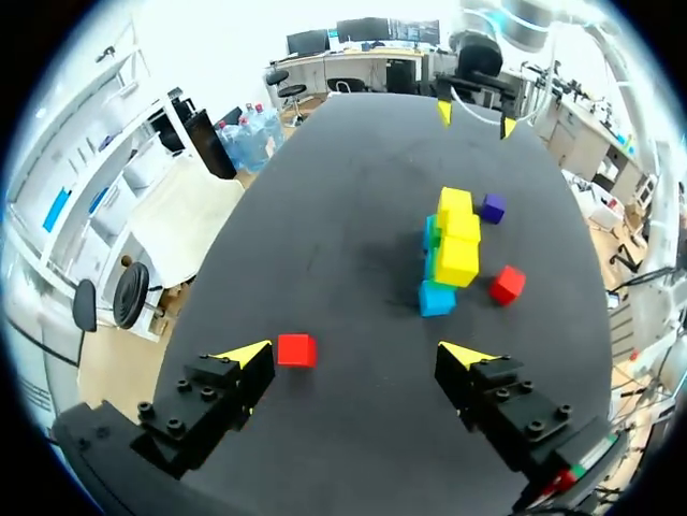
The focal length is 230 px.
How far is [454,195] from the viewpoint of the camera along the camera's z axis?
20.0cm

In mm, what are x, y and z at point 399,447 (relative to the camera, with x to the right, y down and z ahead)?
(46, 184, 166)

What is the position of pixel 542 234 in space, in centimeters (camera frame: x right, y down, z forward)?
(30.3, -4.5, 26.7)

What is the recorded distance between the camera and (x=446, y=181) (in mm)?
339

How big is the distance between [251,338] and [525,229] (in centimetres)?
41.7

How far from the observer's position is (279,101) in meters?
2.106

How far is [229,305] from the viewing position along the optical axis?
26.4 cm

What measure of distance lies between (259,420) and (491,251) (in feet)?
1.164

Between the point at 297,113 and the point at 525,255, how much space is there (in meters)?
2.691

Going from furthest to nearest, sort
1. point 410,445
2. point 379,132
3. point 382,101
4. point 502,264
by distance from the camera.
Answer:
point 382,101, point 379,132, point 502,264, point 410,445

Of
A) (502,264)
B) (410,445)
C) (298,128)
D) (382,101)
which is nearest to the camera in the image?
(410,445)

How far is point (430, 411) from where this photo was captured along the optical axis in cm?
18.2

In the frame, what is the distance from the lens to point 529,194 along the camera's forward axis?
1.026 ft

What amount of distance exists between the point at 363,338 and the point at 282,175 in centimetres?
32.4

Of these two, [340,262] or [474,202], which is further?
[474,202]

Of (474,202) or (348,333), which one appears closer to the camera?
(348,333)

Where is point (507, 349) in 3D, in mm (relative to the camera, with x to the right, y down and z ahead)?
(174, 99, 200)

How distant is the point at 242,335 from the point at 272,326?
0.142 feet

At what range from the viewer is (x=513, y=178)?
33.4 centimetres

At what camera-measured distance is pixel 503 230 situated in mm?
279

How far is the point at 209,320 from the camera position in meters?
0.255

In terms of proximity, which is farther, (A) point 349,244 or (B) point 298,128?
(B) point 298,128

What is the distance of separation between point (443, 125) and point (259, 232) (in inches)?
18.86
